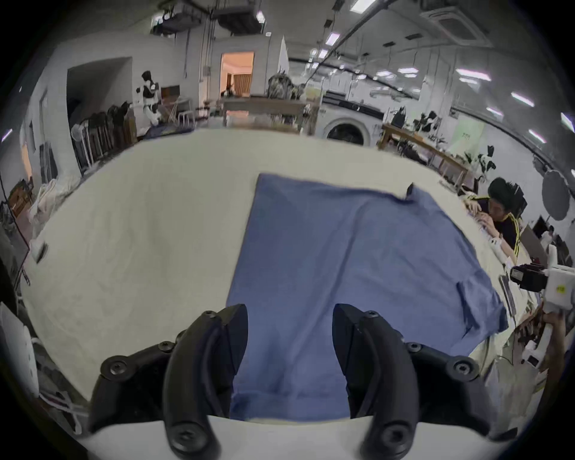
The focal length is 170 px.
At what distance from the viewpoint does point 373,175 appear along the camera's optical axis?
0.562 meters

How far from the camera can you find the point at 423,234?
35.8 cm

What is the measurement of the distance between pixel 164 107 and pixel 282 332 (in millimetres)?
4983

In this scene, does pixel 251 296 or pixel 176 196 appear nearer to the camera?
pixel 251 296

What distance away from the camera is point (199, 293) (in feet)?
0.642

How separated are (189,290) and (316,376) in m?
0.192

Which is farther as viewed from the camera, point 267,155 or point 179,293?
point 267,155

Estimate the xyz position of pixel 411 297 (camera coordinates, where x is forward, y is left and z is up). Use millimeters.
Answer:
(230, -213, -117)

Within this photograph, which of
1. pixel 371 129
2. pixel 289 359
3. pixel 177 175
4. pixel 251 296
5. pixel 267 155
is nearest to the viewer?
pixel 289 359

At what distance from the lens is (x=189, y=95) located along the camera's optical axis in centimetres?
372.2

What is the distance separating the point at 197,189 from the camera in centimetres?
35.2

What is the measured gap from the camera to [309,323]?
0.637 ft

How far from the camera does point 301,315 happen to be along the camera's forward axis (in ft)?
0.660

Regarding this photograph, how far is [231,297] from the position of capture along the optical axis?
0.202 meters

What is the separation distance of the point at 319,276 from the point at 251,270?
10.0 cm

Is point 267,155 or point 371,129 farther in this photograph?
point 371,129

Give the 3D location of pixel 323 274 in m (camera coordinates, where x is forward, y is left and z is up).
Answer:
(0.248, -0.054, -0.067)

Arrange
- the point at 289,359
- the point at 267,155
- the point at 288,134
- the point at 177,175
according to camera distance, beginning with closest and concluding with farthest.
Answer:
the point at 289,359 → the point at 177,175 → the point at 267,155 → the point at 288,134

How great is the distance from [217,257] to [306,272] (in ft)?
0.445

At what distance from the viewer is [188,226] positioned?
0.271 m

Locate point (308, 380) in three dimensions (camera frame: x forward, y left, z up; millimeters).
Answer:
(144, -23, -170)

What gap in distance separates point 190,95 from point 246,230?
6296mm

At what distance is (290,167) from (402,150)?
15.472ft
